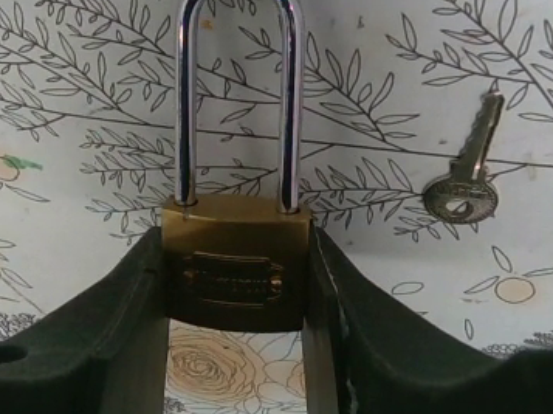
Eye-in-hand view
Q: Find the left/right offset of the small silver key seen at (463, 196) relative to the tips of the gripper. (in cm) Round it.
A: Right 5 cm
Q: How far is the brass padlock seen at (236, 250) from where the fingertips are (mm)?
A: 23 mm
